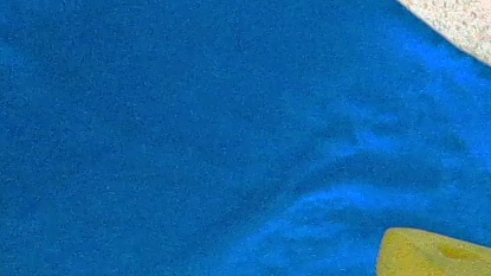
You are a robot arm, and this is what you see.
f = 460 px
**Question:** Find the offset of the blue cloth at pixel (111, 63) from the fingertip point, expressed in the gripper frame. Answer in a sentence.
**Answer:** It needs 2.7 cm left, 0.2 cm up and 8.5 cm forward.

